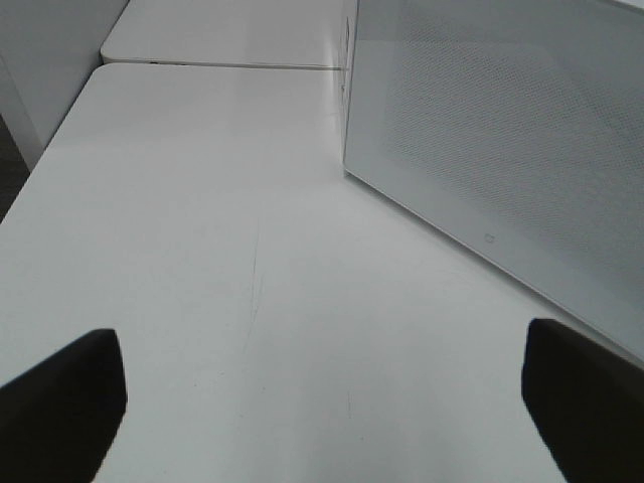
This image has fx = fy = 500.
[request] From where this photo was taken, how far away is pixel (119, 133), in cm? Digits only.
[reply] 58.5
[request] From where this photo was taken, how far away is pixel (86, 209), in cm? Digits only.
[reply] 50.1
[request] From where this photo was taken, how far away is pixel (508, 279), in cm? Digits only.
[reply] 45.4
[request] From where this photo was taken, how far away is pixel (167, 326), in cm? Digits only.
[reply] 41.3
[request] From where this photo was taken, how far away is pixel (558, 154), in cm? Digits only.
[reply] 34.5
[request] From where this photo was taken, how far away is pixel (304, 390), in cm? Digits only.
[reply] 37.9
